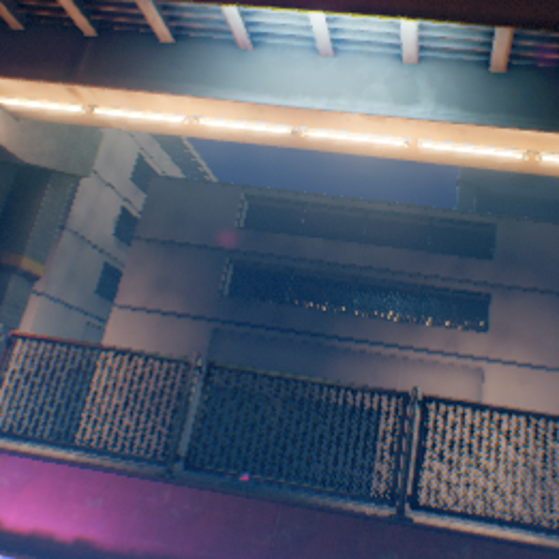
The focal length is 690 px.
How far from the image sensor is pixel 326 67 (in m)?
13.7

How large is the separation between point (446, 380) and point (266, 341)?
24.5 ft

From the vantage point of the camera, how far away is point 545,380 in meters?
26.5

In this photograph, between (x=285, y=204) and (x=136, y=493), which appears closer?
(x=136, y=493)

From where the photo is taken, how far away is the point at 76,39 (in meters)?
15.1

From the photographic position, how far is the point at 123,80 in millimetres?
14549

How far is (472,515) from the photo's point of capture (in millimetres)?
7490

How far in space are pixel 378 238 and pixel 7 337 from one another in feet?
74.8

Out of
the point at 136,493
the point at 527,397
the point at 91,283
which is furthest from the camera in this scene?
the point at 91,283

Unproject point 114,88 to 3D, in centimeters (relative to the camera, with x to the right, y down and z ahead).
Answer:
(-342, -413, 1455)

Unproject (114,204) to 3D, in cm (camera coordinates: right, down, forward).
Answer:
(-807, -410, 3569)

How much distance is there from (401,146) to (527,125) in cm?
287

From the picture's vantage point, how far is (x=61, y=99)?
617 inches

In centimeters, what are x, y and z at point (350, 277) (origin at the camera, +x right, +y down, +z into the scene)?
(319, -30, 2969)

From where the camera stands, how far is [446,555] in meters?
6.91

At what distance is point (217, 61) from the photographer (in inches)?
560

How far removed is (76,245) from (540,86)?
2493 cm

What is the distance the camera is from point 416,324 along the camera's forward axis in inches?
1103

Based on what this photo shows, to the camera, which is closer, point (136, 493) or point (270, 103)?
point (136, 493)

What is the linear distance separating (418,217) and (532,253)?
500 cm

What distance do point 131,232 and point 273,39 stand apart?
27.7 metres

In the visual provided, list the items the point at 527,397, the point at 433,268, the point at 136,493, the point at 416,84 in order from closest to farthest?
the point at 136,493 < the point at 416,84 < the point at 527,397 < the point at 433,268

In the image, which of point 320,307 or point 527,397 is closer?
point 527,397
